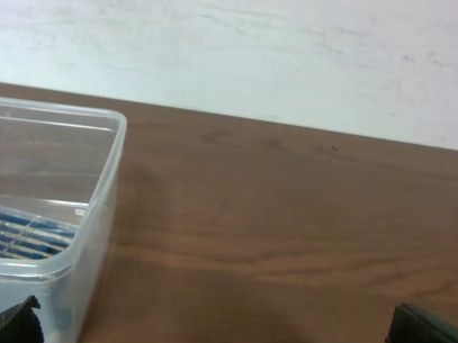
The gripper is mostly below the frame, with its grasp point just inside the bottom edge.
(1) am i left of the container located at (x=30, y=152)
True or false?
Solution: False.
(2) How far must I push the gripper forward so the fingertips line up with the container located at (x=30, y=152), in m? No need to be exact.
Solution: Approx. 0.24m.
